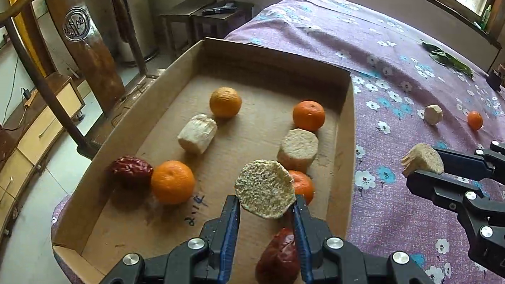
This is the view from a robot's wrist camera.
If we want the pale cut chunk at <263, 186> and the orange at <173, 179> less likely to touch, which way should the pale cut chunk be nudged sideways in the picture, right or left? -> Right
To set a cup at the far left of the pair in the image, next to which object should it go, the orange at <173, 179> or the pale cut chunk? -> The orange
